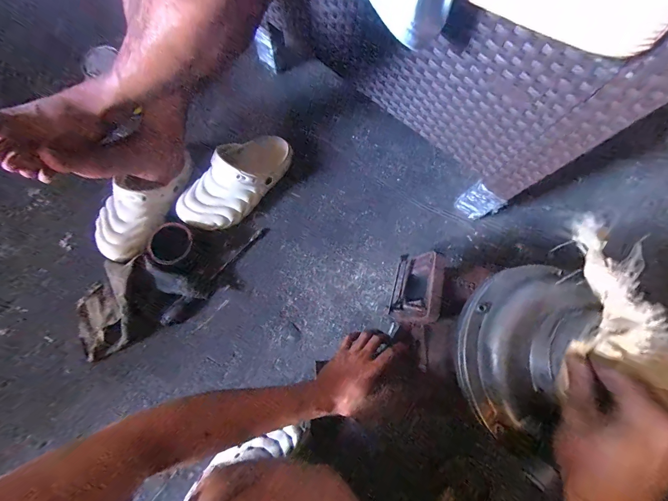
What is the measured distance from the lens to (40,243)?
0.607m

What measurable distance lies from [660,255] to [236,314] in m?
0.937

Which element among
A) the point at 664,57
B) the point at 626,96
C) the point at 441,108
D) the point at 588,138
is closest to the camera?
the point at 664,57

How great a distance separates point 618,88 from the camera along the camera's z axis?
0.308 metres

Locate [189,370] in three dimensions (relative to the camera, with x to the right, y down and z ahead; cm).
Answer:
(-27.4, 22.7, 57.7)

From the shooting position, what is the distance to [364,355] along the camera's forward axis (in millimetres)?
488

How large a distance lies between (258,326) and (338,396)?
22.8 cm

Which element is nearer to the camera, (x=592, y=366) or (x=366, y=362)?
(x=592, y=366)

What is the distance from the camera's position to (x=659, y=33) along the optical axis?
0.807 ft

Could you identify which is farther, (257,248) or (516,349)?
(257,248)

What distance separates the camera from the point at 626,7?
0.255 meters

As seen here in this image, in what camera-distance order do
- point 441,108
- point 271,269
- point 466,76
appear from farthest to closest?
point 271,269
point 441,108
point 466,76

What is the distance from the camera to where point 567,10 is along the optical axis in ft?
0.921

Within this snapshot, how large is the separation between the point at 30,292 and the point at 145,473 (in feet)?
1.974

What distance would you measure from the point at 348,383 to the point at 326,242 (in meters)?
0.288

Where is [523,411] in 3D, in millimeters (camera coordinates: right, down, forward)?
(209, 177, 336)

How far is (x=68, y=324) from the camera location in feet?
1.928

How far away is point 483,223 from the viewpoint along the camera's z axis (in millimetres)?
647

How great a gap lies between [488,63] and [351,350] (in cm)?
44.0

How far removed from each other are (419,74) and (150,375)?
689 mm

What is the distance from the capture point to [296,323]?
0.607m

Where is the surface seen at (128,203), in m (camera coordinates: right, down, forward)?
(-0.377, -0.087, 0.560)

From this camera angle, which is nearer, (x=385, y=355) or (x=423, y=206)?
(x=385, y=355)
